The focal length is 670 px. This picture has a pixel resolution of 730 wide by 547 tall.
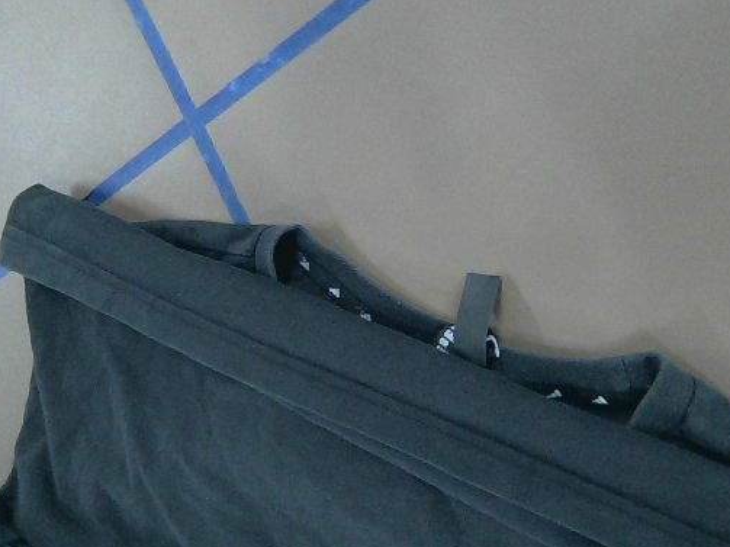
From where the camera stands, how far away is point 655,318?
0.885ft

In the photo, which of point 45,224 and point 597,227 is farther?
point 45,224

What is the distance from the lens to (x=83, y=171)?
39.8 centimetres

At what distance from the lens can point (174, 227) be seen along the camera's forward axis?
37.3 centimetres

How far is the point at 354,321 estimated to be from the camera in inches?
12.55

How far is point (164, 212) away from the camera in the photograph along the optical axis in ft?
1.234

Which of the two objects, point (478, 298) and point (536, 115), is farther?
point (478, 298)

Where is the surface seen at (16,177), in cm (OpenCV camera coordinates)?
(-21.8, -6.0, 42.6)

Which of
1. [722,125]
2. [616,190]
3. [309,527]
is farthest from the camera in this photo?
[309,527]

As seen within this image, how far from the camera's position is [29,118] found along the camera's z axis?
0.410m

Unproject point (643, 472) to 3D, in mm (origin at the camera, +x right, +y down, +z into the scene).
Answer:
(111, 79, 265)

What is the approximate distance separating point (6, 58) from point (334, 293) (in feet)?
0.842

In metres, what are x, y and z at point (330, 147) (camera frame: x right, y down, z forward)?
(-0.017, -0.061, 0.322)

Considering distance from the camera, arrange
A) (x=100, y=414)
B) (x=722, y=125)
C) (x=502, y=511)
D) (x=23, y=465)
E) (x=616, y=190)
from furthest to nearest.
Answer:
(x=23, y=465) > (x=100, y=414) > (x=502, y=511) > (x=616, y=190) > (x=722, y=125)

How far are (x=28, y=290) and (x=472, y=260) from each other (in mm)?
293

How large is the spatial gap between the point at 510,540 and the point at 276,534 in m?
0.134

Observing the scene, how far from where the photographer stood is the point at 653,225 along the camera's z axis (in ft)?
0.866

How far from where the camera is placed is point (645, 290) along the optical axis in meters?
0.270

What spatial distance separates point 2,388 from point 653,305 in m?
0.426

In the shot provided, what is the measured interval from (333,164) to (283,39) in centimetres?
6.5

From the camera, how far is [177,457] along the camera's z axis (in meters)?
0.398

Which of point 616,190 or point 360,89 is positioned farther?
point 360,89

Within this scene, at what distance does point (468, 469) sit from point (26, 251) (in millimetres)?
282
